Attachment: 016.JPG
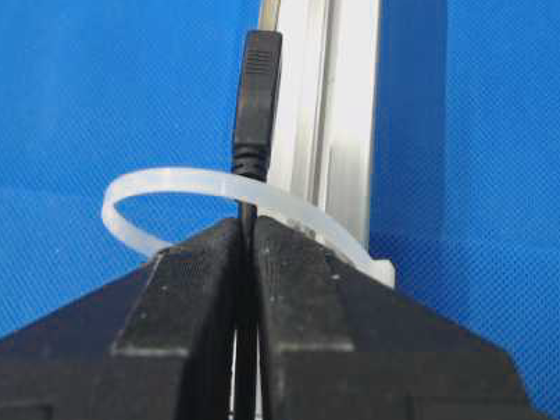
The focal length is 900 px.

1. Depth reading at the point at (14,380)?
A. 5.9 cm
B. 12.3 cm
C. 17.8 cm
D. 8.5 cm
D.
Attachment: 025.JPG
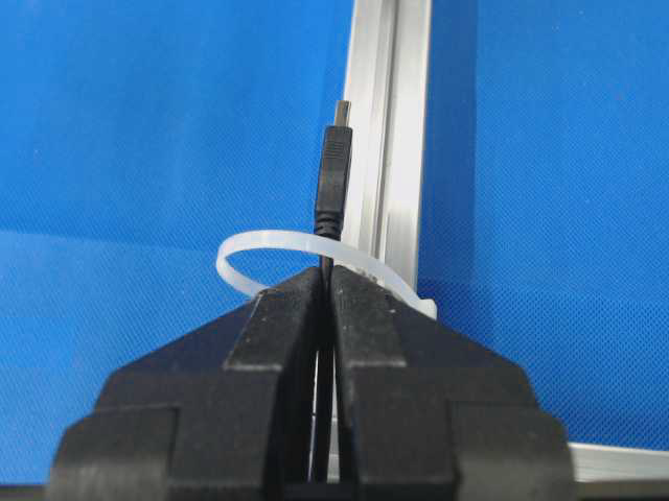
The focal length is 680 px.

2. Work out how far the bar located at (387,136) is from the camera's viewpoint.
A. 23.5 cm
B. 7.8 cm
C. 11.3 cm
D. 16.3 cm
A.
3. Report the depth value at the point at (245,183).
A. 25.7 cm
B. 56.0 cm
A.
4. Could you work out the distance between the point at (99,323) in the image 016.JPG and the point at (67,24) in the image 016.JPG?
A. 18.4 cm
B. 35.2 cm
A.
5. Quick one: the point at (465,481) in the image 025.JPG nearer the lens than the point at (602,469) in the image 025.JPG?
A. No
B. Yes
B.
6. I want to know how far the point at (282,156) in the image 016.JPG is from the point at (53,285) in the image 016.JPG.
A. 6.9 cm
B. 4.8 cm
A.
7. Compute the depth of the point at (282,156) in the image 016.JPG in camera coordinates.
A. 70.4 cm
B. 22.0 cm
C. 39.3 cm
B.
